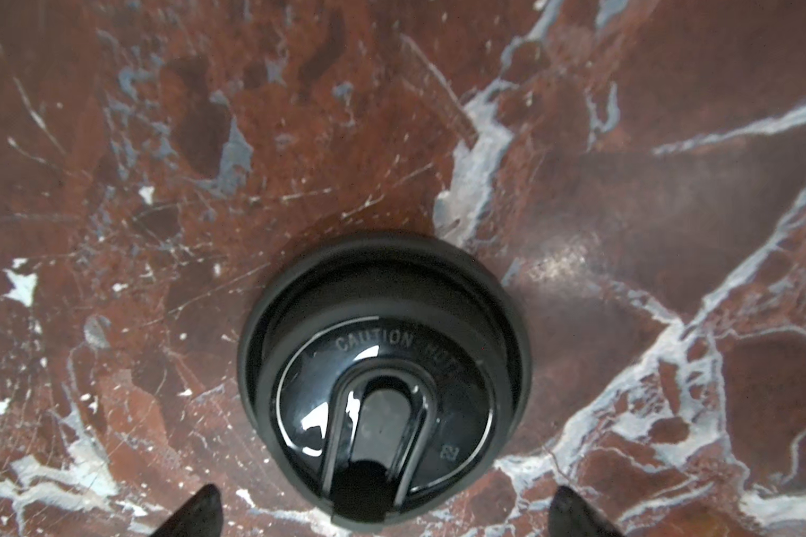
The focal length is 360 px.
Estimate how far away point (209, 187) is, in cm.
9.5
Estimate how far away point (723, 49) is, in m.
0.081
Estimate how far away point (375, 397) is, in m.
0.099
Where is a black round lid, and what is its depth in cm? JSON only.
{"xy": [385, 348], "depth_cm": 9.3}
